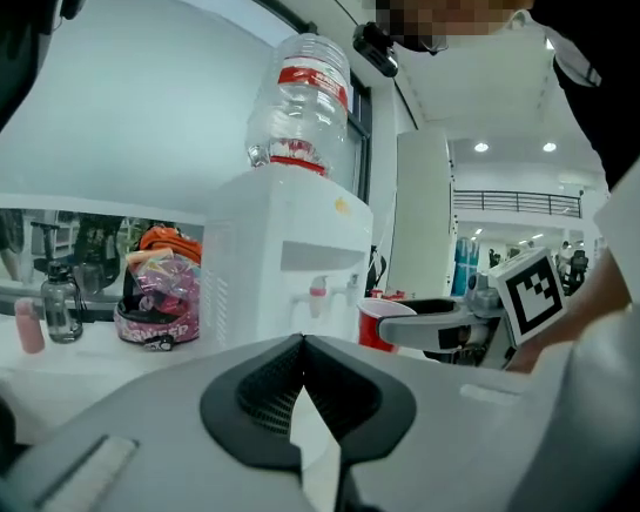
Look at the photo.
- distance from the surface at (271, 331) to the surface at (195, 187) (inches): 28
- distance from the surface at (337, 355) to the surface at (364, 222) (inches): 12
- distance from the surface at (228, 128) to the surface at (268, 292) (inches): 34
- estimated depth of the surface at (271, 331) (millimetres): 210
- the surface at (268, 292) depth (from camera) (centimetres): 20
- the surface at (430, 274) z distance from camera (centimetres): 113
